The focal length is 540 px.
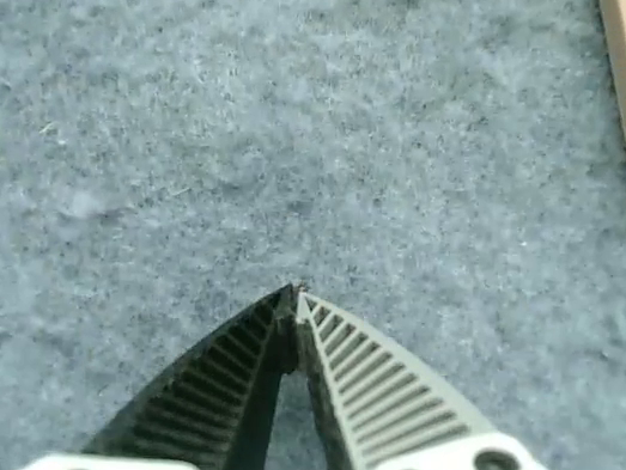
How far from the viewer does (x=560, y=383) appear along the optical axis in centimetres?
12.3

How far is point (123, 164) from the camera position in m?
0.137

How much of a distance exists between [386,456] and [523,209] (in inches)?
2.90

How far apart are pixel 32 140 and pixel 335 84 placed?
7.9 cm

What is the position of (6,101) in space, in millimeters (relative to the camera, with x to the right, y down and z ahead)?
(-79, -35, 142)

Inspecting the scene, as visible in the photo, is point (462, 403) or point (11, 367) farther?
point (11, 367)

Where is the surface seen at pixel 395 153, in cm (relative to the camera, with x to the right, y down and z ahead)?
(2.0, -2.0, 13.2)

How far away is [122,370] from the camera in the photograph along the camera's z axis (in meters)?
0.133

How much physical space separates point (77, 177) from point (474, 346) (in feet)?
0.347

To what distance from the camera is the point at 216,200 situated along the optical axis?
0.135m

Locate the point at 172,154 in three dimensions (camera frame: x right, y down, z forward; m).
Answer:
(-0.035, -0.020, 0.136)

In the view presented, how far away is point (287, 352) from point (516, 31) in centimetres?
9.4

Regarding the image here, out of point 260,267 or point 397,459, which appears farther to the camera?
point 260,267

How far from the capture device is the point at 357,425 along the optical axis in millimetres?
85

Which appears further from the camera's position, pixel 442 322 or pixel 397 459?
pixel 442 322

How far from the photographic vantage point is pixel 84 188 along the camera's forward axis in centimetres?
13.8

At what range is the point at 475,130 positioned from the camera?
13.0cm

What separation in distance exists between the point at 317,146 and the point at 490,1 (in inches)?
2.18

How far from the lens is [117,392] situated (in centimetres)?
13.3

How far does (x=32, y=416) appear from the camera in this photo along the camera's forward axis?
13.5 centimetres
